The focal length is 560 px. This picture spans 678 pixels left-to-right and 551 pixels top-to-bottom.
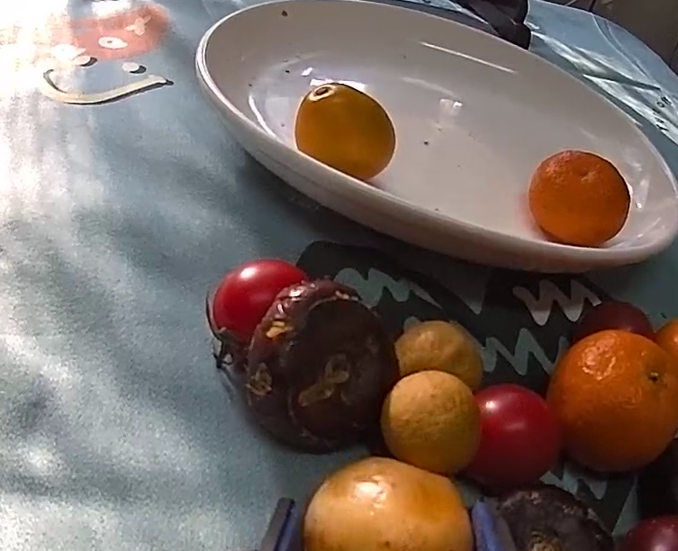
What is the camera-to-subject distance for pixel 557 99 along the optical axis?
33.8 cm

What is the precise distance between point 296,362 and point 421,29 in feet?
0.986

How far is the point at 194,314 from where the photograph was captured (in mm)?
171

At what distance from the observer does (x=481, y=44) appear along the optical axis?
1.168ft

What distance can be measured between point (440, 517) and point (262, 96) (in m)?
0.222

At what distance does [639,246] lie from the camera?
198mm

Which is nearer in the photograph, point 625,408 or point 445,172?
point 625,408

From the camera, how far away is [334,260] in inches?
7.60

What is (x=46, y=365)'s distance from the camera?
0.145 metres

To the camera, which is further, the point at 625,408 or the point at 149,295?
the point at 149,295

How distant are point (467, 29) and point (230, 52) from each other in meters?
0.181

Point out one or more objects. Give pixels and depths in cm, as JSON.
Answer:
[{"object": "pale yellow fruit", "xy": [388, 537], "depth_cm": 10.1}, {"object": "white oval dish", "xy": [481, 58], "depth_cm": 35.5}, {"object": "tangerine", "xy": [580, 197], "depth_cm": 21.4}]

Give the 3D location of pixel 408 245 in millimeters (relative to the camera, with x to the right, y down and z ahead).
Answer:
(27, -12, 213)

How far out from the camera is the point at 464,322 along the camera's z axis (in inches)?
7.51

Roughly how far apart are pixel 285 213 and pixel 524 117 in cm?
19.7

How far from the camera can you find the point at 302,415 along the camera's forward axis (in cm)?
13.2

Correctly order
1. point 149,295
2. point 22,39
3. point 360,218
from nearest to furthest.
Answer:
point 149,295 < point 360,218 < point 22,39

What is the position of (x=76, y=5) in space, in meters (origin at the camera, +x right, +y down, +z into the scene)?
(-0.188, -0.199, 0.331)
